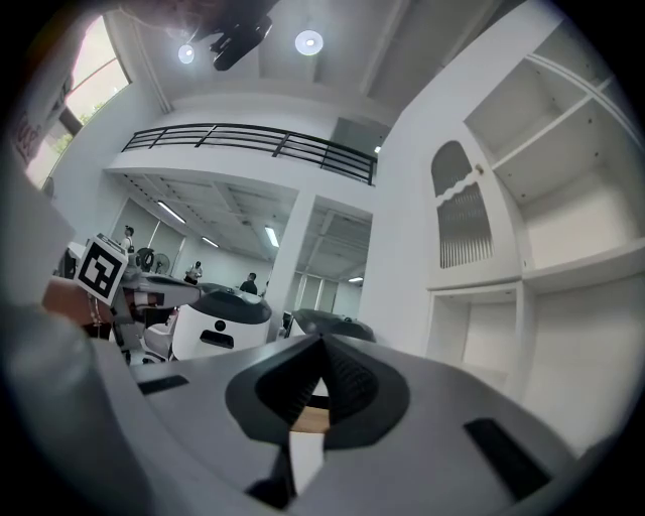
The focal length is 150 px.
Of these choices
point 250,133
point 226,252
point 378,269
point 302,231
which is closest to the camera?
point 378,269

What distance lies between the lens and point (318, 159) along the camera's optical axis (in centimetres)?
221.6

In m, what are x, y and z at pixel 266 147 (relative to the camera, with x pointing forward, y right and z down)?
(2.068, -0.954, -1.807)

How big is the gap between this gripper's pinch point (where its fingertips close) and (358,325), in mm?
783

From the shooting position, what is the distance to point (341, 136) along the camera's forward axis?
3.21 m

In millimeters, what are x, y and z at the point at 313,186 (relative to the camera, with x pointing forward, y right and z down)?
(1805, -139, -898)

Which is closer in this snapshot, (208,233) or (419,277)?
(419,277)

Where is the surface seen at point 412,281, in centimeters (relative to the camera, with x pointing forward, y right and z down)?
(85.9, 54.3, 14.6)

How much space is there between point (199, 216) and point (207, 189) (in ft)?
5.77

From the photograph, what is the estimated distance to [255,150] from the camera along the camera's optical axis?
202.5 cm

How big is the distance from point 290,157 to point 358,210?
4.531 feet

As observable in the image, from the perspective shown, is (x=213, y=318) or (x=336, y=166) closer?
(x=213, y=318)

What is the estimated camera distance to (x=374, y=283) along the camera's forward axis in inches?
54.50

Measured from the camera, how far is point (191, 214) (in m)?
3.41

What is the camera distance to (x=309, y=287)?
565.1 centimetres

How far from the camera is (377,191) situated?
6.540 ft

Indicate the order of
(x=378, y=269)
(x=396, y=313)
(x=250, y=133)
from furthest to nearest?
(x=250, y=133) > (x=378, y=269) > (x=396, y=313)

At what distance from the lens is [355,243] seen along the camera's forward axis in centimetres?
342.3

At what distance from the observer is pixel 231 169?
1631 millimetres

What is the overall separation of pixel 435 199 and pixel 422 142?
100.3cm

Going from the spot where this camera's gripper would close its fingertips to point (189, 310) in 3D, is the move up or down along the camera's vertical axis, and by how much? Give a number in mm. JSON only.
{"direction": "down", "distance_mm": 204}

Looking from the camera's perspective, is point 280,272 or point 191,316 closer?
point 191,316

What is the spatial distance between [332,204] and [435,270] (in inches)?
65.98

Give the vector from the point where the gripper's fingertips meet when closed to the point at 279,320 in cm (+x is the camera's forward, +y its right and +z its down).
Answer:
(125.3, -42.7, 55.0)

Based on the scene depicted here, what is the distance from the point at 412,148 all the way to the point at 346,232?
2024 millimetres

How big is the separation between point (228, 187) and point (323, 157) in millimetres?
1701

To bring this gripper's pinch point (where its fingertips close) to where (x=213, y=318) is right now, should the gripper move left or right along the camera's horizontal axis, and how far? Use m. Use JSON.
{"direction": "left", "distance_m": 0.529}
